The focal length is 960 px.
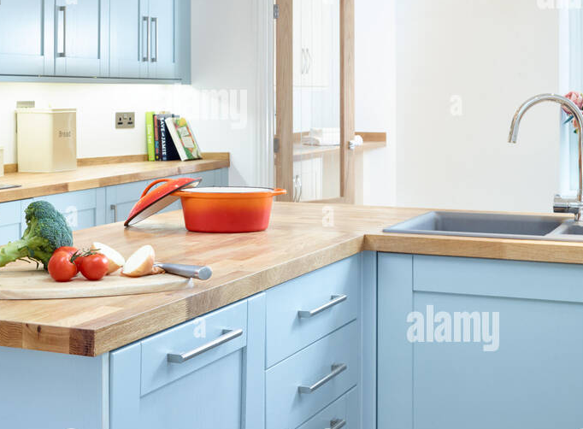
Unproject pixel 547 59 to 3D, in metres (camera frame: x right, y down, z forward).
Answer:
(1.05, -0.64, 4.01)

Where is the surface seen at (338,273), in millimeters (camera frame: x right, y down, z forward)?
(115, 145, 2437)

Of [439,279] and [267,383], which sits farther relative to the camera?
[439,279]

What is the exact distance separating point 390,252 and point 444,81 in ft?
5.86

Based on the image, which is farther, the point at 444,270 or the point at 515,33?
the point at 515,33

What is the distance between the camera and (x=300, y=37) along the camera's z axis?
5673 mm

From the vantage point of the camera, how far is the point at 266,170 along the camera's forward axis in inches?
223

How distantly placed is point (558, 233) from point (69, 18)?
9.51 ft

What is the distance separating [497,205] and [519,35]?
0.72 meters

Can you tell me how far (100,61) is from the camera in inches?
193

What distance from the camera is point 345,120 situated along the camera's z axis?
233 inches

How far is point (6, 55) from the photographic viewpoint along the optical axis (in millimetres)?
4238

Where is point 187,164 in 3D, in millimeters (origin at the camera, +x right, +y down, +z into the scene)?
(-590, -284, 5403)

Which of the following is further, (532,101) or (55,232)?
(532,101)

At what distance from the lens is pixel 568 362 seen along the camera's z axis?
2442mm

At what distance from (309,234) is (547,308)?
61 centimetres

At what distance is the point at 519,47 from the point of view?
160 inches

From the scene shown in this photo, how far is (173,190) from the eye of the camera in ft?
8.16

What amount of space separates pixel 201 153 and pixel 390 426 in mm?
3466

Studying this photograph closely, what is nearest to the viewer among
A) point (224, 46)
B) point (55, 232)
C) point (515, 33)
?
point (55, 232)

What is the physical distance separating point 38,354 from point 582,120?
1.73m

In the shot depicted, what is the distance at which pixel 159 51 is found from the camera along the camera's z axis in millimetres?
5434

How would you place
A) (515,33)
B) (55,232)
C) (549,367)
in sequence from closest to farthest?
(55,232)
(549,367)
(515,33)
